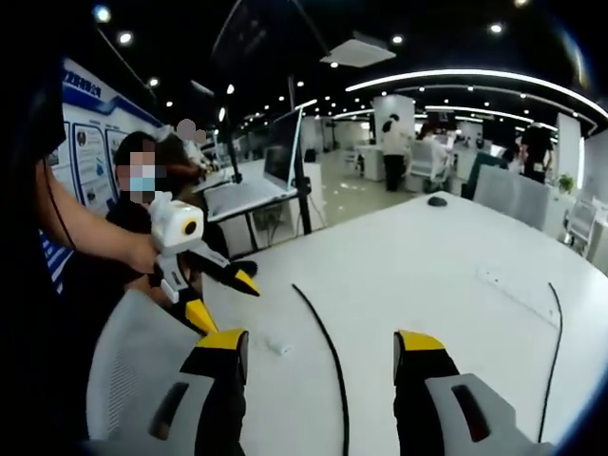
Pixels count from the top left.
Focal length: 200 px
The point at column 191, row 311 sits 0.202 m from the camera.
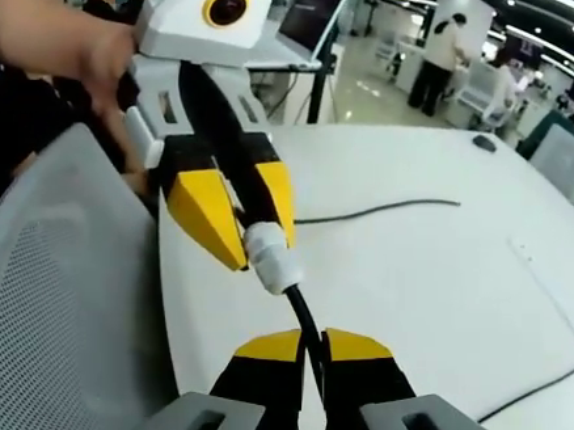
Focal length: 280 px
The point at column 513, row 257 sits 0.385 m from the camera.
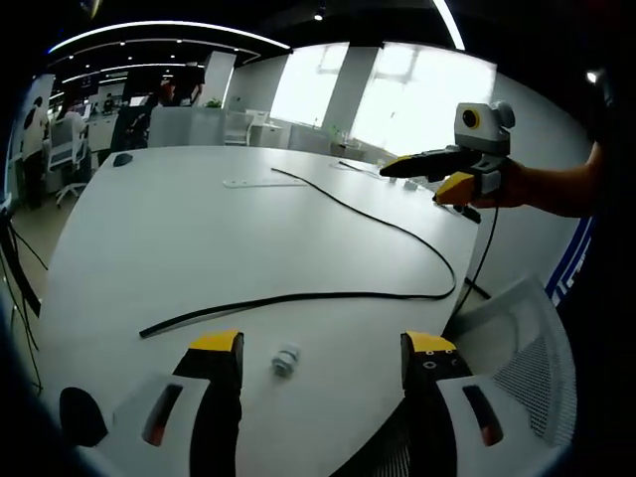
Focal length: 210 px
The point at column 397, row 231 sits 0.606 m from the camera.
